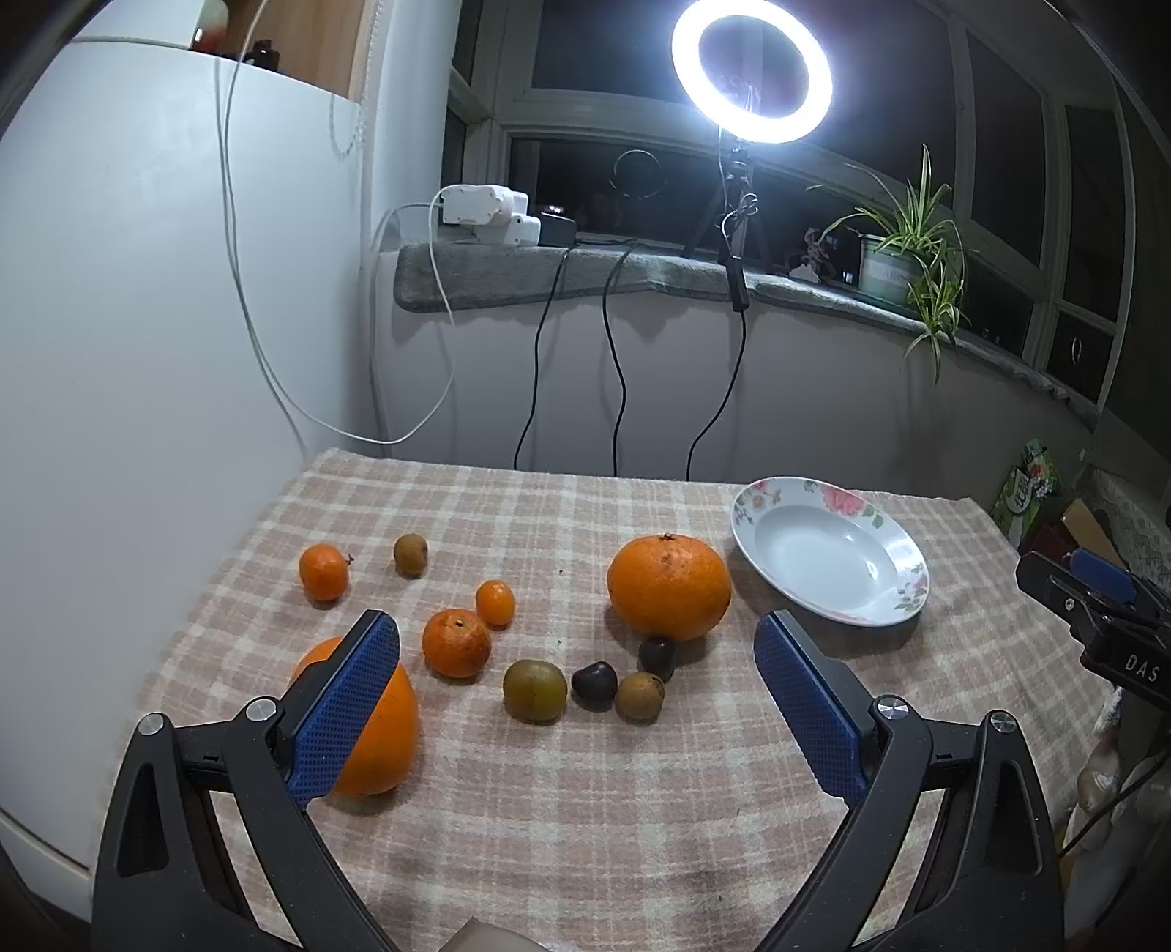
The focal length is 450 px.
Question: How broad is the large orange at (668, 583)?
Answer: 7.1 centimeters.

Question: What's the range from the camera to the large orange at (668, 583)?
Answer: 22.9 centimeters.

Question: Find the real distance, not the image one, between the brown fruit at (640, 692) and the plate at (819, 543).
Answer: 22.7 centimeters.

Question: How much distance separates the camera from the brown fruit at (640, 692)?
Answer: 20.5 centimeters.

